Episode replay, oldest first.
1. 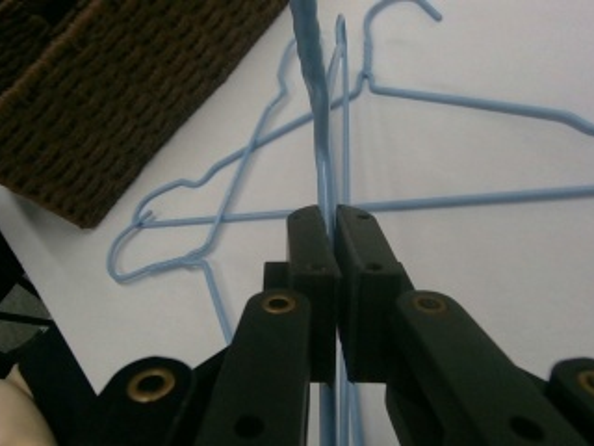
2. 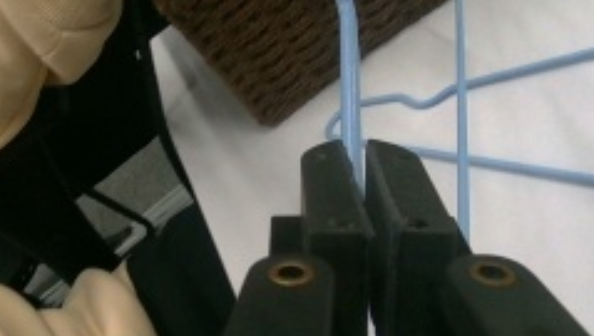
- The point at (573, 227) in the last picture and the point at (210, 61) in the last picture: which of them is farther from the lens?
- The point at (210, 61) in the last picture
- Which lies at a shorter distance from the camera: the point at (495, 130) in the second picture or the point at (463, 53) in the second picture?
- The point at (495, 130) in the second picture
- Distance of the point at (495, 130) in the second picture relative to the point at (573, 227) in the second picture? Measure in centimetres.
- 7.4 cm
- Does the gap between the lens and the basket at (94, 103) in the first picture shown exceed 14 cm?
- Yep
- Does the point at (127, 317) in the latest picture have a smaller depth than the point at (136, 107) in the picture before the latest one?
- Nope
